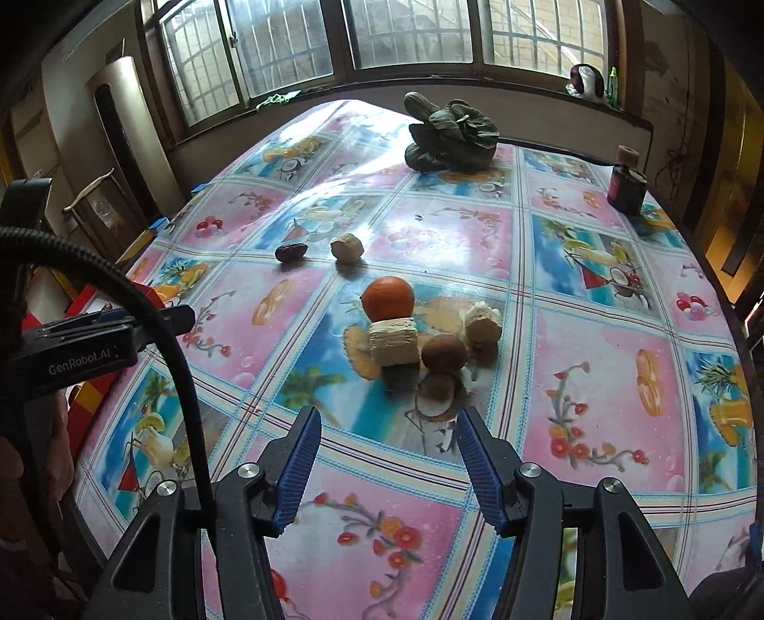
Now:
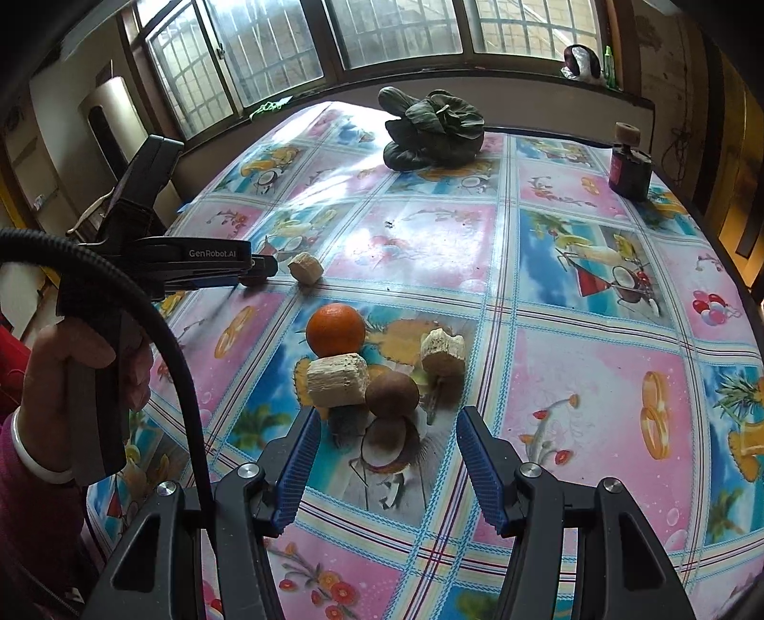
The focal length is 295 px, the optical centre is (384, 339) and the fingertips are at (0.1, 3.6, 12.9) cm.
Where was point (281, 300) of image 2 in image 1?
[322, 275]
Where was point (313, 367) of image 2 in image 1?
[375, 328]
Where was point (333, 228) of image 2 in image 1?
[365, 216]
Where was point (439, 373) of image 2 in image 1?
[478, 339]
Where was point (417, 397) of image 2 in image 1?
[466, 355]
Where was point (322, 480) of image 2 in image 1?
[380, 431]
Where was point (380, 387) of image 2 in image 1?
[435, 347]
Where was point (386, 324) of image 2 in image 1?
[427, 299]
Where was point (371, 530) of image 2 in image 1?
[431, 473]
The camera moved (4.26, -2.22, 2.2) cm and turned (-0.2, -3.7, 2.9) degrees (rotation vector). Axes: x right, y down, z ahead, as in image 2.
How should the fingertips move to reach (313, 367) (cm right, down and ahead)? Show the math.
Match in image 1: (375, 328)
Lens distortion: small
With the camera's turn undone = (375, 328) rotated by (0.2, 3.7, -2.9) degrees = (393, 327)
Shift in x = 393 - 313 = 80 px
Pixels from centre = 393 - 384 = 9 px
Depth = (focal length * move right - pixels from centre * move ahead) / shift = (295 * 4.26 - 9 * 2.2) / 80 = (1256.7 - 19.8) / 80 = 1236.9 / 80 = 15.5 cm
Right of the camera = (x - centre x) * depth / focal length = (313 - 384) * 15.5 / 295 = -3.7 cm
Down from the camera = (y - centre y) * depth / focal length = (367 - 339) * 15.5 / 295 = 1.5 cm
Offset = (right, down, depth) - fingertips = (-3.7, 1.5, 15.5) - (0.1, 3.6, 12.9) = (-3.8, -2.1, 2.6) cm
Between the fingers? no
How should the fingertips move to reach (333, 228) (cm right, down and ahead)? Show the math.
Match in image 1: (365, 216)
Lens distortion: small
With the camera's turn undone = (365, 216) rotated by (0.2, 3.7, -2.9) degrees = (378, 216)
Shift in x = 378 - 333 = 45 px
Pixels from centre = 378 - 384 = -6 px
Depth = (focal length * move right - pixels from centre * move ahead) / shift = (295 * 4.26 - (-6) * 2.2) / 45 = (1256.7 - (-13.2)) / 45 = 1269.9 / 45 = 28.2 cm
Right of the camera ≈ -5.2 cm
Down from the camera ≈ -11.3 cm
Offset = (right, down, depth) - fingertips = (-5.2, -11.3, 28.2) - (0.1, 3.6, 12.9) = (-5.3, -14.9, 15.3) cm
Between the fingers? no
